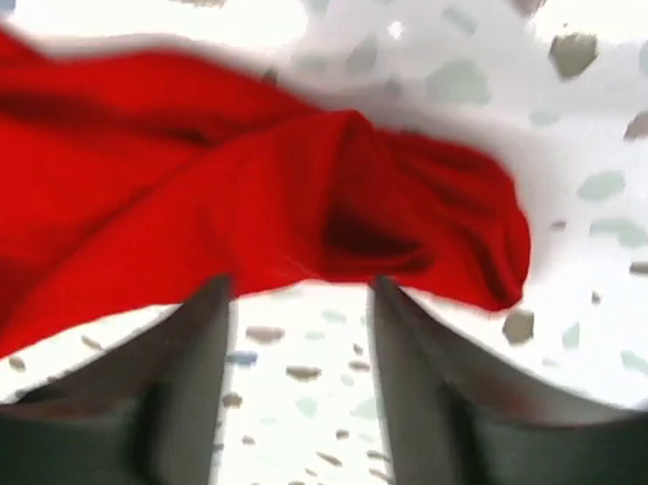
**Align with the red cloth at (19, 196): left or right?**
Left.

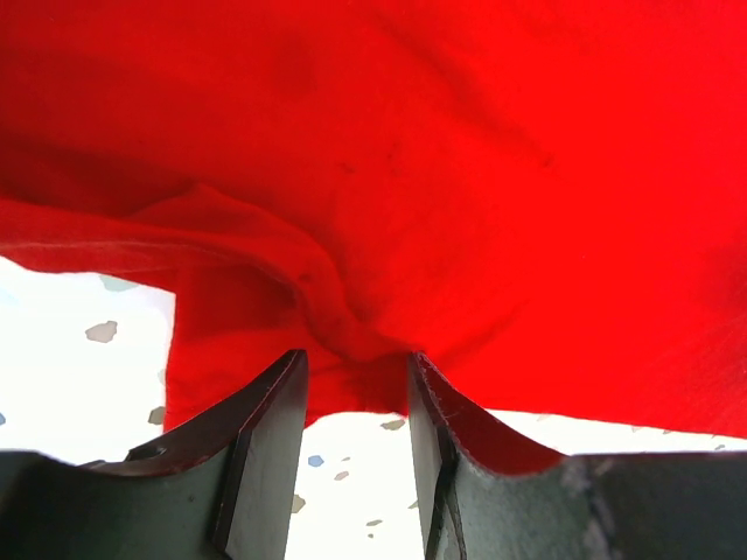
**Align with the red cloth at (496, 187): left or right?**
Right.

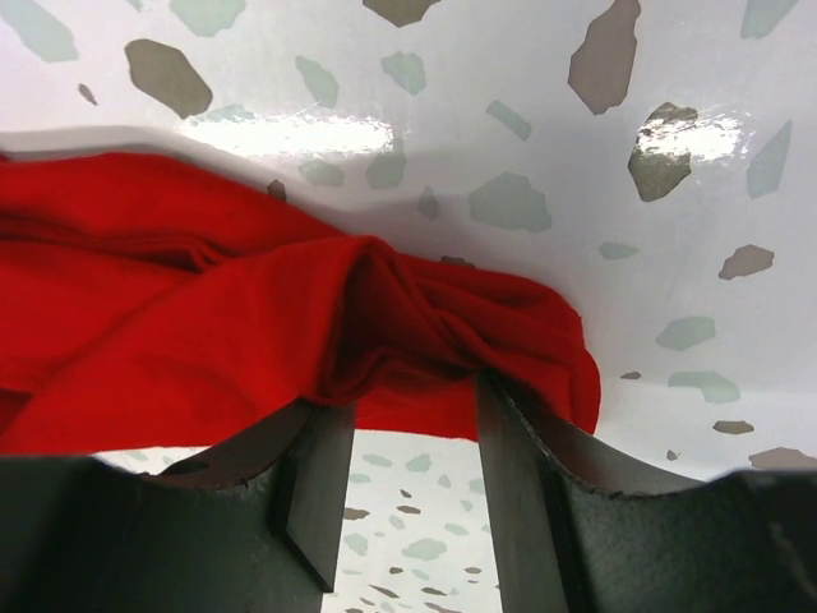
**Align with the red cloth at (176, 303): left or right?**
Left.

